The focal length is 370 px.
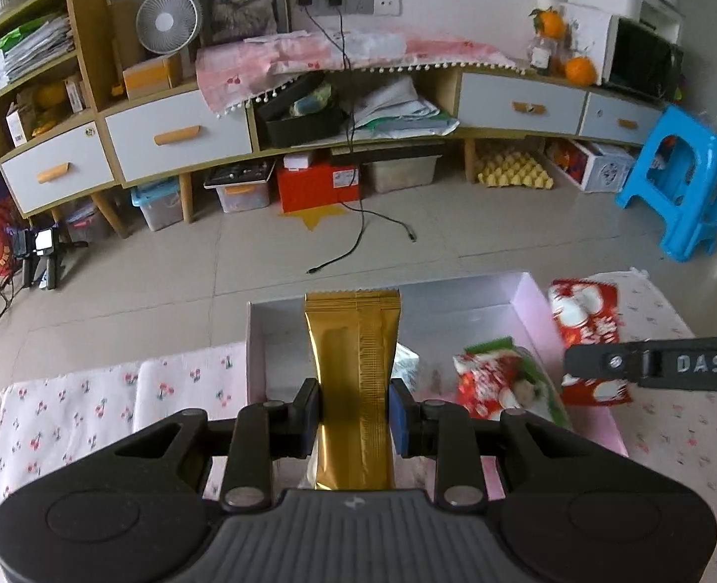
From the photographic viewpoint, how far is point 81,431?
23.9cm

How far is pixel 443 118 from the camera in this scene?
88.9 cm

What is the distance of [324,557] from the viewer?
0.04 m

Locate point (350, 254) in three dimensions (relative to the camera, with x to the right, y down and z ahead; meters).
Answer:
(-0.019, -0.090, 0.895)

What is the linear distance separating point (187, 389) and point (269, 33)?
3.321ft

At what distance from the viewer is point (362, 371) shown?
0.14 m

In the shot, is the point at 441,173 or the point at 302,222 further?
the point at 441,173

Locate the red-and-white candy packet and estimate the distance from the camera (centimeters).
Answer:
(586, 311), 18.7 centimeters

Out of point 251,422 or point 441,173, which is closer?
point 251,422

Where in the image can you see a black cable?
(357, 242)

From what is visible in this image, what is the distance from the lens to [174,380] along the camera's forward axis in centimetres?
28.0

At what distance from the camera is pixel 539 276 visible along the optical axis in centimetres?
85.1

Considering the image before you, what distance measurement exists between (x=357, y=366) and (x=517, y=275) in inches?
9.17

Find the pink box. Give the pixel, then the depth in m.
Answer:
(536, 306), 0.306 m

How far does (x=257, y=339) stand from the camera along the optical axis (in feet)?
0.90

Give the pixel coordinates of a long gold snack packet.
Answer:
(354, 357)

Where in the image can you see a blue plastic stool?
(680, 182)

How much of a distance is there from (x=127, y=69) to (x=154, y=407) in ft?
2.69

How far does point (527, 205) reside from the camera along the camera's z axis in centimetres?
105.4

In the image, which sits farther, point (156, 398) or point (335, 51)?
point (335, 51)

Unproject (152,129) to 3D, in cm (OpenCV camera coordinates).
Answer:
(-50.1, -40.0, 74.2)

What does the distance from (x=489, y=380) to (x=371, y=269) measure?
2.146ft
